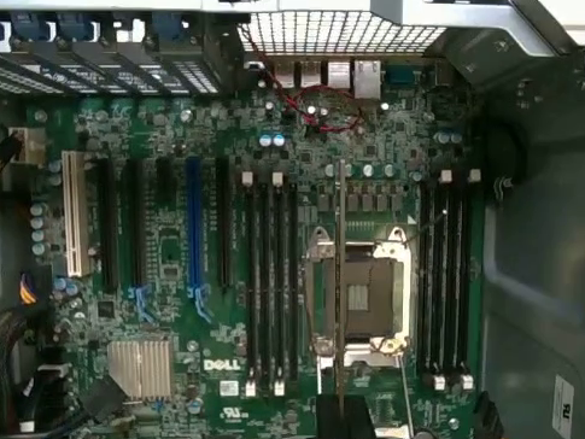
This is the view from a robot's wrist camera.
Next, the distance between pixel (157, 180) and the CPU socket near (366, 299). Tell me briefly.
Approximately 17.3 cm.
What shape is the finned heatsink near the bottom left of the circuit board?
It is roughly square, with parallel ridges running along it.
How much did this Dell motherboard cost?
Can't tell from the photo.
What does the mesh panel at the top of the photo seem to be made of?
It looks like metal.
